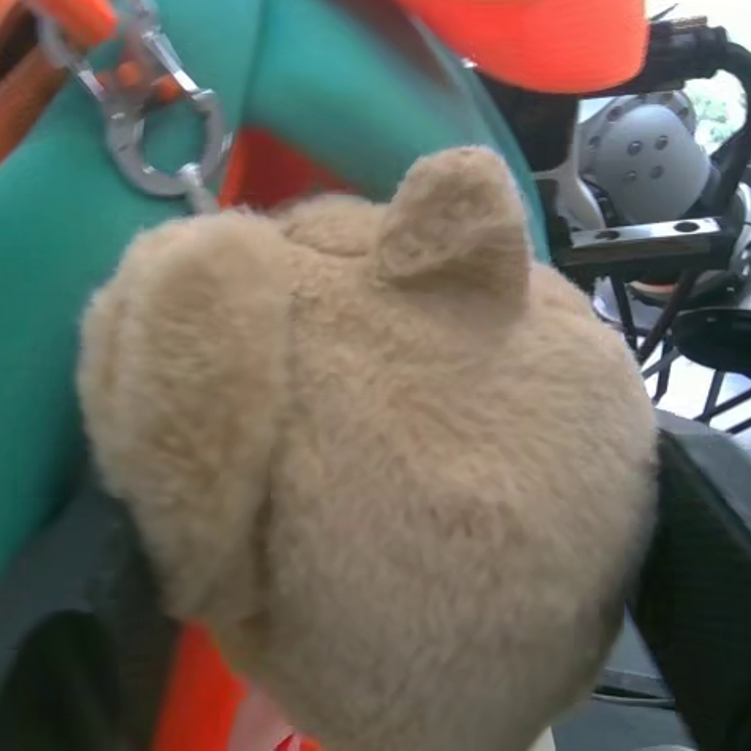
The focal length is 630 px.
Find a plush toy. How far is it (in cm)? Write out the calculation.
Pixel: (372, 433)
Endpoints: (144, 538), (650, 408)
Apparent size = √((650 - 144)² + (538 - 408)²) = 522 px
Real size ≈ 6.4 cm
Depth = focal length × real size / apparent size = 630 × 6.4 / 522 = 7.7 cm
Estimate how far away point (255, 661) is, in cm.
7.5
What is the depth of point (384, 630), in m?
0.069
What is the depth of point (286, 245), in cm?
7.9
